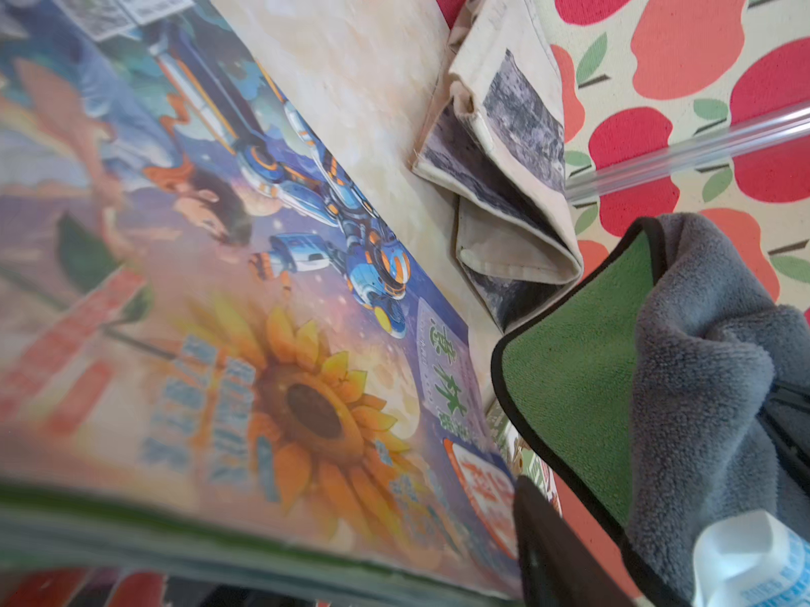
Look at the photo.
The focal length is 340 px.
[request] gripper to the grey cloth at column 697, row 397 move?? left right up down fwd back
(Unit: centimetres) Round it.
[reply] Estimate: 10 centimeters to the right, 0 centimeters up and 3 centimeters forward.
